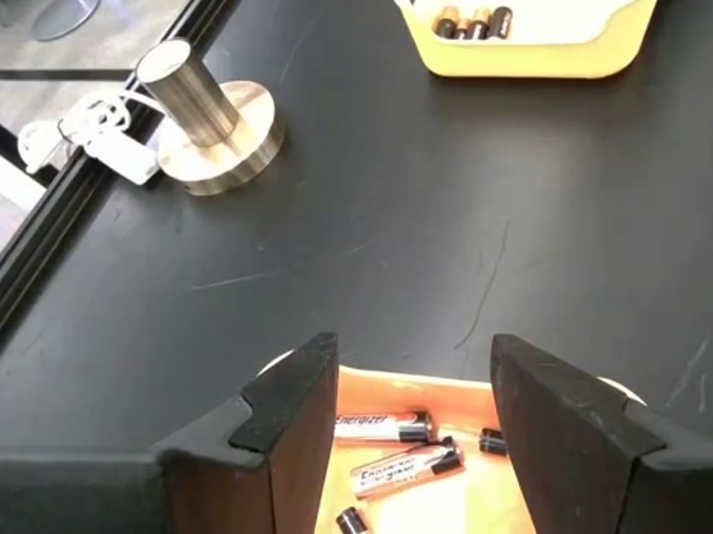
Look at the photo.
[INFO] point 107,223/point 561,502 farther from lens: Point 107,223
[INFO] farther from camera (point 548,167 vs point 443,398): Point 548,167
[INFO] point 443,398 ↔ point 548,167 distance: 171 millimetres
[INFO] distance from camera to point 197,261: 362 millimetres
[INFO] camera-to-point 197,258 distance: 364 millimetres
